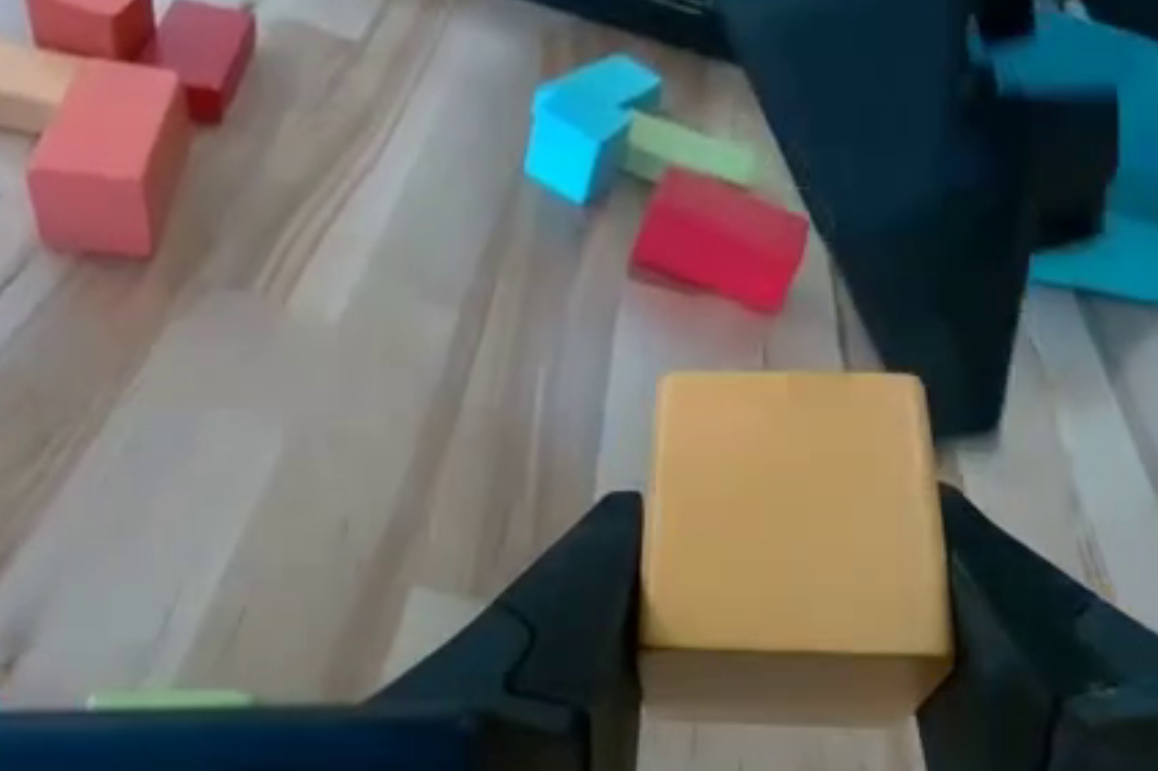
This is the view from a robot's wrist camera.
I need to know whether the red block at (723, 240) is narrow enough for fingers that open to 2 centimetres. Is it?
(A) No
(B) Yes
A

Which way, left or right, should the red block at (723, 240) be dragged across the image to reach the orange cube at (89, 4)?
(A) right
(B) left
B

Imagine someone sliding the orange cube at (89, 4) over to the green bar at (668, 144). Right or left, in the image?
(A) left
(B) right
B

Compared with the orange cube at (89, 4), is the blue block at (577, 144) further right or left in the photo?
(A) left
(B) right
B

In the image, does the blue block at (577, 144) appear up or down from the orange cube at (89, 4)?
(A) down
(B) up
A

To get the orange cube at (89, 4) to the green bar at (668, 144), which way does it have to go in the frame: down or up?
(A) up
(B) down
B

